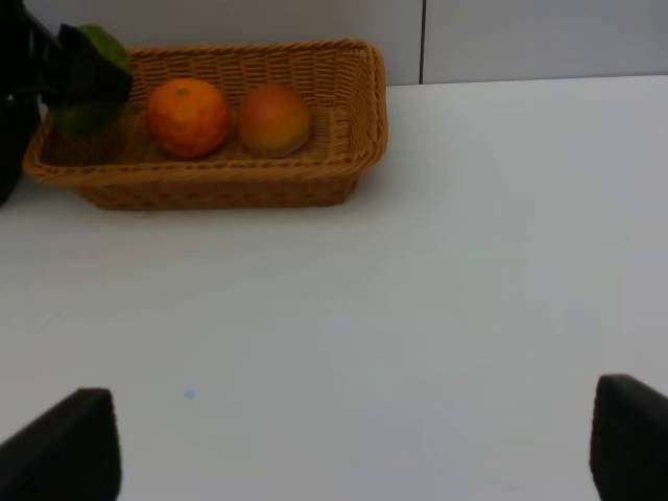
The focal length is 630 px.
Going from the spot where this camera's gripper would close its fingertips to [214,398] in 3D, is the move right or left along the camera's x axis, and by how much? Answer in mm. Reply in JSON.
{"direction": "left", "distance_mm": 86}

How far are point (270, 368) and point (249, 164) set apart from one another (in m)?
0.163

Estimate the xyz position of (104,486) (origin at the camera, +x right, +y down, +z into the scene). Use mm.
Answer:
(-40, 41, 113)

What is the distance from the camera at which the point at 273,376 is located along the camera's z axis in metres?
0.445

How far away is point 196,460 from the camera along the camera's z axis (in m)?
0.406

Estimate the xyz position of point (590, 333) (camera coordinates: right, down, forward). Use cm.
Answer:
(18.4, 5.5, 45.2)

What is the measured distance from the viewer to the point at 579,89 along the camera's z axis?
0.659 metres

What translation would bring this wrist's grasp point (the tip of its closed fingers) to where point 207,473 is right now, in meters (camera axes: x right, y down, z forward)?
(-0.083, 0.107, 0.280)

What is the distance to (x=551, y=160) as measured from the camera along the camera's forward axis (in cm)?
58.5

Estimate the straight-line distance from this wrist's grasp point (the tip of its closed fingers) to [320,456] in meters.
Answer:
0.299

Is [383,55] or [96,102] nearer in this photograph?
[96,102]

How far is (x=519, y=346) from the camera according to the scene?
0.449 meters

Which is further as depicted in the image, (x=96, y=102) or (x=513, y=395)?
(x=96, y=102)

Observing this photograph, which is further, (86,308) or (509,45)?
(509,45)

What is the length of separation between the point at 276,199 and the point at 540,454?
0.956ft

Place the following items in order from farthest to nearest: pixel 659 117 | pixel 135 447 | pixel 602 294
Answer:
pixel 659 117 > pixel 602 294 > pixel 135 447

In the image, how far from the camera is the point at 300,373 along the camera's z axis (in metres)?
0.445

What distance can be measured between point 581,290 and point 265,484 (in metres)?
0.271

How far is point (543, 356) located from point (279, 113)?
304 mm

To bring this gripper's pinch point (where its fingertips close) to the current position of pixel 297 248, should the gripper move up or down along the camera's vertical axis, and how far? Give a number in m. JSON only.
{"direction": "up", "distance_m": 0.036}

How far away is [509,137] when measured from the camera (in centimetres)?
61.3

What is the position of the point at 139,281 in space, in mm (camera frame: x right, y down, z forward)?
(-157, 21, 516)

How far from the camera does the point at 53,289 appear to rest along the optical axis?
51.6 cm

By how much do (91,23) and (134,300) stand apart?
1.021 ft

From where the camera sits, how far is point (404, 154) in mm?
605

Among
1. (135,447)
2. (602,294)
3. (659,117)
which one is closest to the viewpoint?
(135,447)

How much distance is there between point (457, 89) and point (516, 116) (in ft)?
0.246
